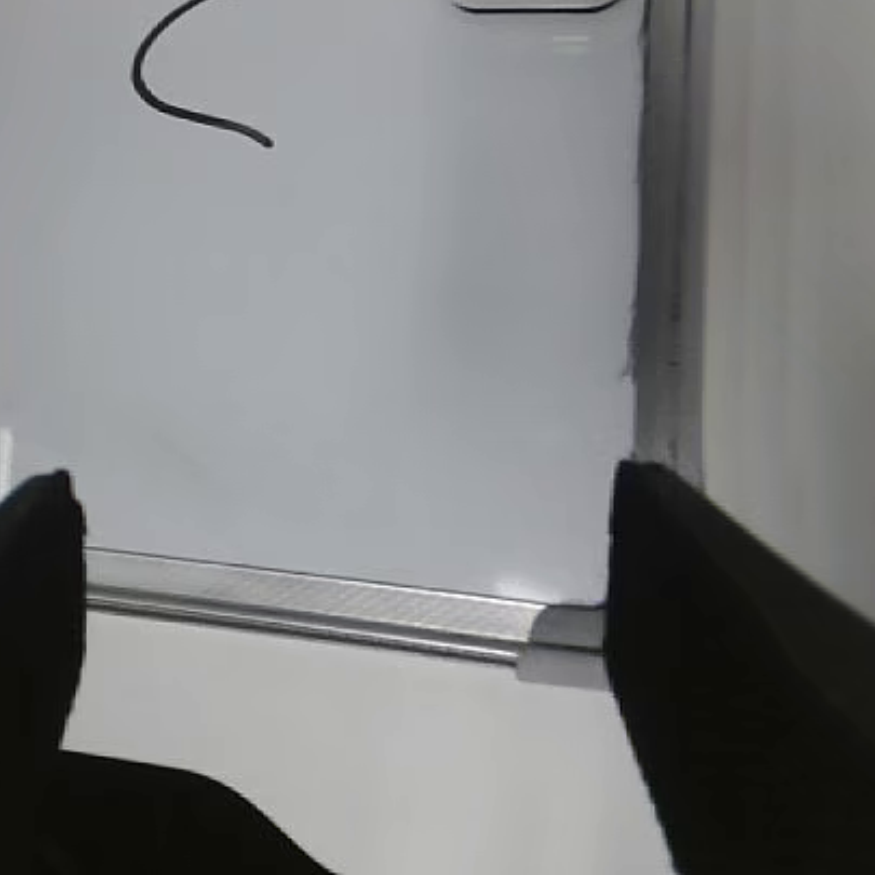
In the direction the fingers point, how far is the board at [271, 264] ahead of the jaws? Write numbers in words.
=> two hundred eight millimetres
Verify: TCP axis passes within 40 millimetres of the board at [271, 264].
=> no
